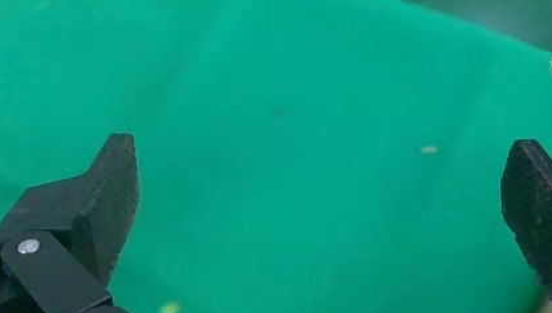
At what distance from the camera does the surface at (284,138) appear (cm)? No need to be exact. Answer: 52 centimetres
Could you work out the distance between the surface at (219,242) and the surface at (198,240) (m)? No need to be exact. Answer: 0.02 metres
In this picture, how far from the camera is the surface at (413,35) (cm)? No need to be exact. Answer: 52 centimetres
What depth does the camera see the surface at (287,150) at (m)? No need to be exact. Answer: 0.51 metres
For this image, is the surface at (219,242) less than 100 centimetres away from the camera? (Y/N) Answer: Y
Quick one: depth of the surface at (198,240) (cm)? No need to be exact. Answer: 51 centimetres
